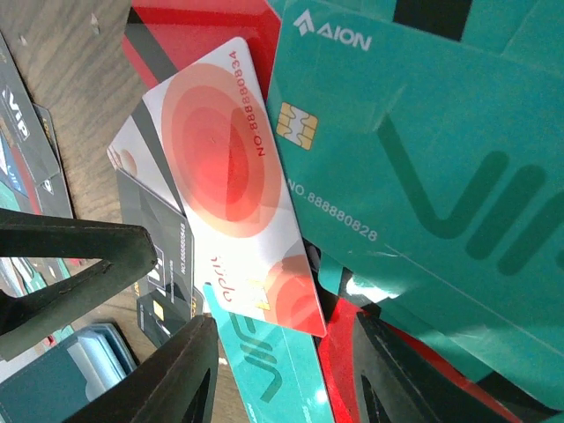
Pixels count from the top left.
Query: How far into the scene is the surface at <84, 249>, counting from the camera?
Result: Estimated at 10.4 centimeters.
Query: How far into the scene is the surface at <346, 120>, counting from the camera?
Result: Estimated at 7.4 centimeters.
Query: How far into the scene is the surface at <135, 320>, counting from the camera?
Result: Estimated at 21.9 centimeters.
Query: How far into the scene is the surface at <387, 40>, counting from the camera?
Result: Estimated at 6.3 centimeters.
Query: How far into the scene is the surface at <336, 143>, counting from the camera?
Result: Estimated at 7.8 centimeters.
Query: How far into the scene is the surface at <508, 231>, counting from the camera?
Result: Estimated at 6.2 centimeters.
